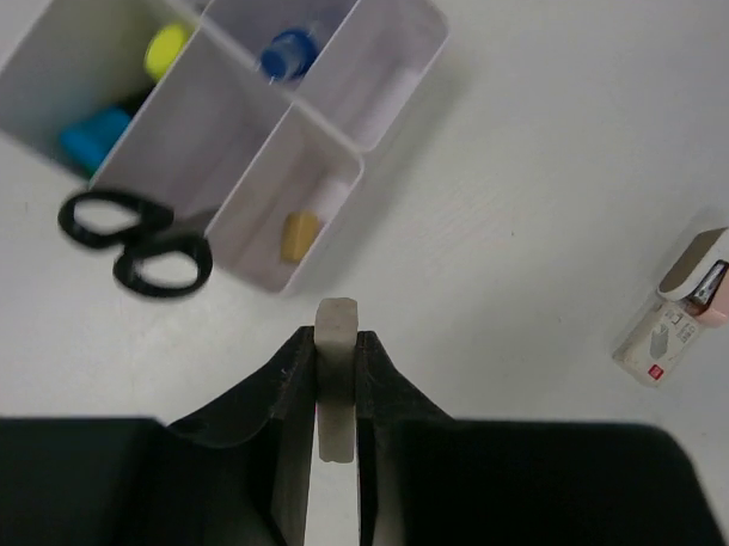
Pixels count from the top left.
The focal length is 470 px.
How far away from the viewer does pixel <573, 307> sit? I'd estimate 33.2 cm.
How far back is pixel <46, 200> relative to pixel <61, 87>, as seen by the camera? Depth difference is 9.9 cm.
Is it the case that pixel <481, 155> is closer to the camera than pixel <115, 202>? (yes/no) no
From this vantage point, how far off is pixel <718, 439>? Around 33.1 cm.
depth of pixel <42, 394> Its depth is about 30.9 cm.
